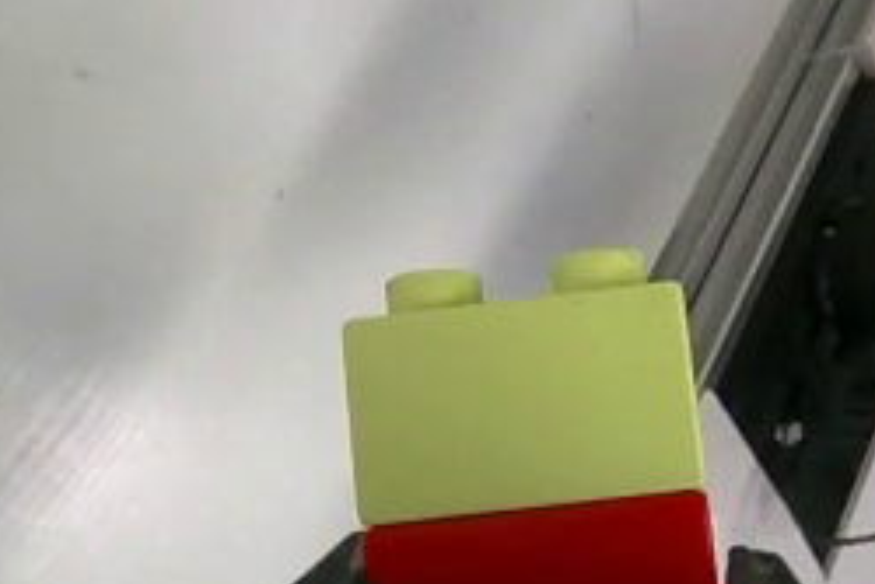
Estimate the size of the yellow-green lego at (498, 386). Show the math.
Real size ≈ 3.1 cm
Endpoints: (353, 404), (690, 364)
Size in pixels = √((690 − 353)² + (404 − 364)²) = 339 px
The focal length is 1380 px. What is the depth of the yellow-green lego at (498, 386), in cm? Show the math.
Distance = focal length × real size ÷ size in pixels = 1380 × 3.1 ÷ 339 = 12.6 cm
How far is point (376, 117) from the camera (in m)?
0.401
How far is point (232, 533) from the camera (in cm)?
36.1
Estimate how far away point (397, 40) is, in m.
0.407
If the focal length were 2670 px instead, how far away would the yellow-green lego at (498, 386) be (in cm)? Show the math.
Distance = focal length × real size ÷ size in pixels = 2670 × 3.1 ÷ 339 = 24.4 cm
